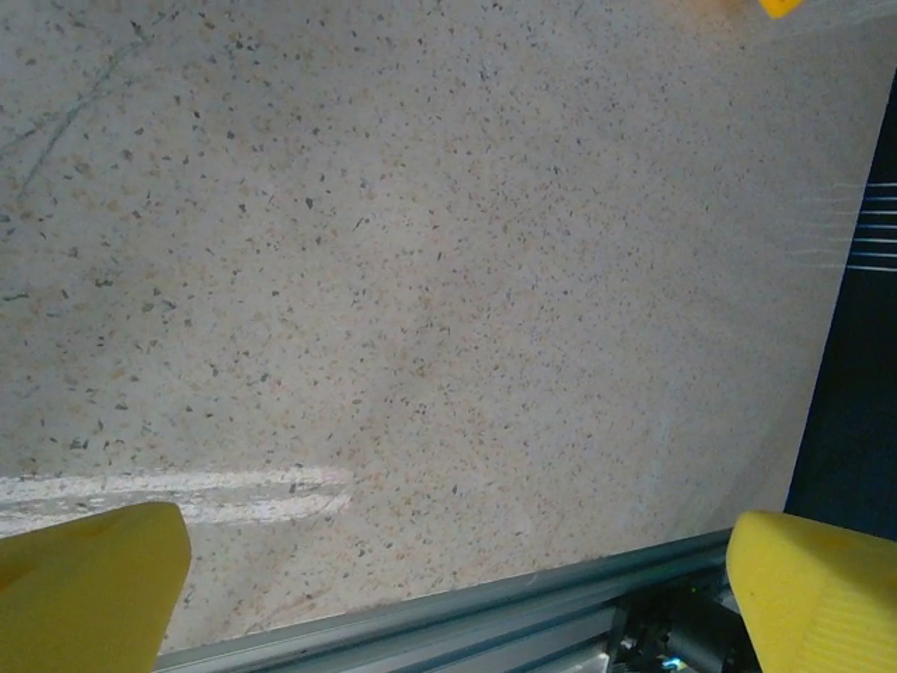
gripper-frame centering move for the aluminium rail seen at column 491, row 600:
Right: 0.023 meters, down: 0.240 meters.
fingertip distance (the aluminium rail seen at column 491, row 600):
0.294 meters.
